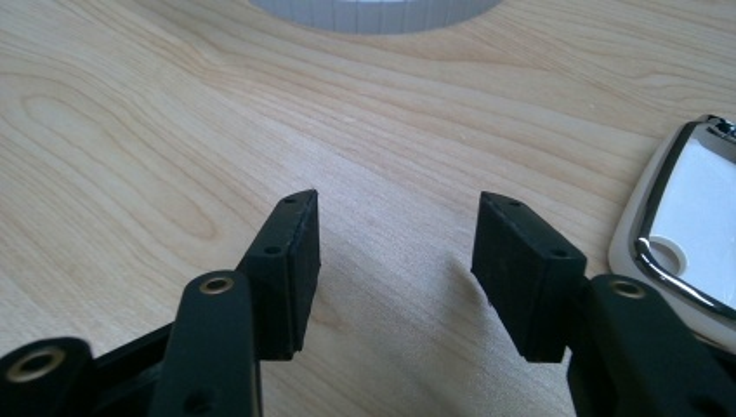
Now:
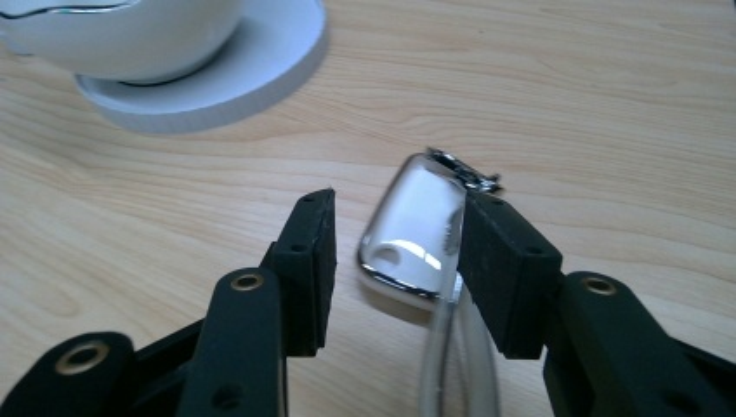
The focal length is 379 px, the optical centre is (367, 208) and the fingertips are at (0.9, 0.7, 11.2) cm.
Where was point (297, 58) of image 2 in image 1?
out of view
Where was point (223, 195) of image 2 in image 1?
[403, 121]
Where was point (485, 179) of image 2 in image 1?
out of view
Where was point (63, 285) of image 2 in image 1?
[195, 196]
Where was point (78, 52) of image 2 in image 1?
out of view
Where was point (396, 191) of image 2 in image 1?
[671, 171]
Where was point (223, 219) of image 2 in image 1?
[405, 153]
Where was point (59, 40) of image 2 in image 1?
out of view
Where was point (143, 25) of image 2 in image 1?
out of view
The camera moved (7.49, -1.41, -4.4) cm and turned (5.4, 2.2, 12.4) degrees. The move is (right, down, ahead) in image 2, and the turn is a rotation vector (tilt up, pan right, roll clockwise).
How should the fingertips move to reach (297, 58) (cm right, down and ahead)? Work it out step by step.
In image 1: out of view, so can't triangulate
Depth ≈ 22.8 cm
Right of the camera = (x - centre x) × depth / focal length = (297 - 367) × 22.8 / 379 = -4.2 cm
Down from the camera = (y - centre y) × depth / focal length = (58 - 208) × 22.8 / 379 = -9.0 cm
Offset = (right, down, depth) - fingertips = (-4.2, -9.0, 22.8) - (0.9, 0.7, 11.2) = (-5.1, -9.7, 11.6) cm
Would the fingertips close on that exact spot? no
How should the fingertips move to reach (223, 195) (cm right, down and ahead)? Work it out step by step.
In image 1: (403, 121)
Lens distortion: small
Corrected for the turn = (403, 121) rotated by (-5.4, -2.2, -12.4) degrees = (373, 154)
Disparity in x = 373 - 223 = 150 px
Pixels from centre = 373 - 367 = 6 px
Depth = (focal length × move right - pixels from centre × move ahead) / disparity = (379 × 7.49 - 6 × (-4.4)) / 150 = (2838.71 - (-26.4)) / 150 = 2865.11 / 150 = 19.1 cm
Right of the camera = (x - centre x) × depth / focal length = (223 - 367) × 19.1 / 379 = -7.3 cm
Down from the camera = (y - centre y) × depth / focal length = (195 - 208) × 19.1 / 379 = -0.7 cm
Offset = (right, down, depth) - fingertips = (-7.3, -0.7, 19.1) - (0.9, 0.7, 11.2) = (-8.2, -1.4, 7.9) cm
Would the fingertips close on that exact spot? no
